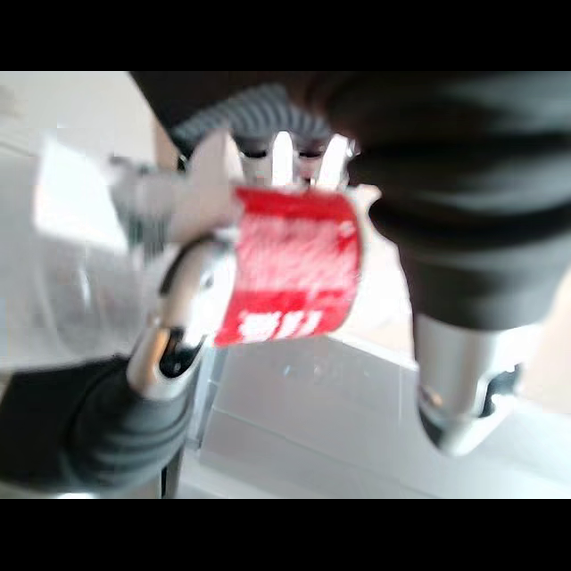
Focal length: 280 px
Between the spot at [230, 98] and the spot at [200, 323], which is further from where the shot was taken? The spot at [200, 323]
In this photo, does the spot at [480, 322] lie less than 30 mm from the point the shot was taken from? No
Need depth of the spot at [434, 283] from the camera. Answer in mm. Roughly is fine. 65 mm
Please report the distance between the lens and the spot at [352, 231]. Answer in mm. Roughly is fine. 99 mm
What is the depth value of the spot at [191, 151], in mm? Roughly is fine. 99 mm
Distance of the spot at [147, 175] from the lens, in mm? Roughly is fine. 102 mm
